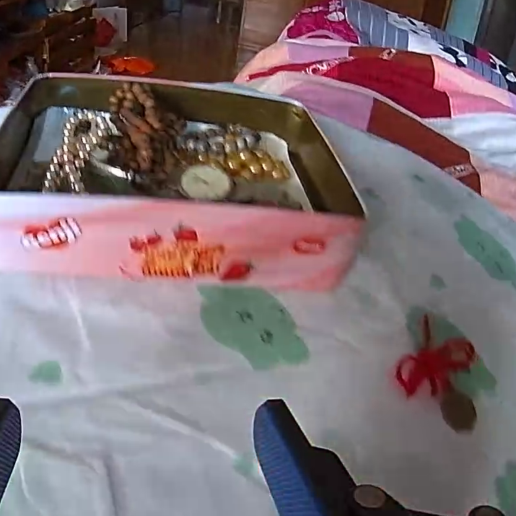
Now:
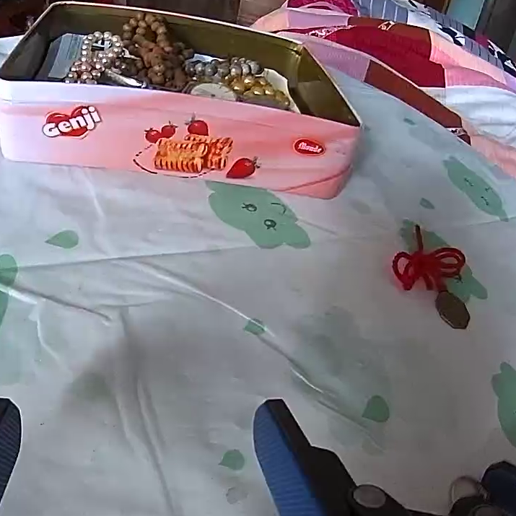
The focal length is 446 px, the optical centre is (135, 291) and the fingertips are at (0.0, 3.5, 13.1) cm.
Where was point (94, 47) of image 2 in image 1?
[78, 127]
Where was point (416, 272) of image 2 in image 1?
[421, 374]
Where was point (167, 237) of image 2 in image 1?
[155, 365]
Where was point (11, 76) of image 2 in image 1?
out of view
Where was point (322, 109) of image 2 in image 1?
[324, 177]
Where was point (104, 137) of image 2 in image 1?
[86, 248]
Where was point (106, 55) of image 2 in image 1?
[90, 140]
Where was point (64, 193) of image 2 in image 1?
[47, 313]
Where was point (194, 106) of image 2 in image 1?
[181, 212]
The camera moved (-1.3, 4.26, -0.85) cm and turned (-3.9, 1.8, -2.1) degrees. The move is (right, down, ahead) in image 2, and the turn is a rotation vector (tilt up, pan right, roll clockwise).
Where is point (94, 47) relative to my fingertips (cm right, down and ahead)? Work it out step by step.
Match in image 1: (78, 127)
Lens distortion: too large to triangulate
Depth ≈ 25.6 cm
Right of the camera ≈ -2.6 cm
Down from the camera ≈ -15.8 cm
From the fingertips = (right, down, depth) - fingertips = (-2.6, -15.8, 25.6) - (0.0, 3.5, 13.1) = (-2.6, -19.3, 12.5) cm
Between the fingers? no
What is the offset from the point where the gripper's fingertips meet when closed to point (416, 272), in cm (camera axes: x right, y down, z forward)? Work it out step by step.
Match in image 1: (421, 374)
Lens distortion: too large to triangulate
Depth ≈ 19.6 cm
Right of the camera ≈ 14.5 cm
Down from the camera ≈ -1.0 cm
From the fingertips = (right, down, depth) - fingertips = (14.5, -1.0, 19.6) - (0.0, 3.5, 13.1) = (14.5, -4.5, 6.5) cm
Between the fingers? no
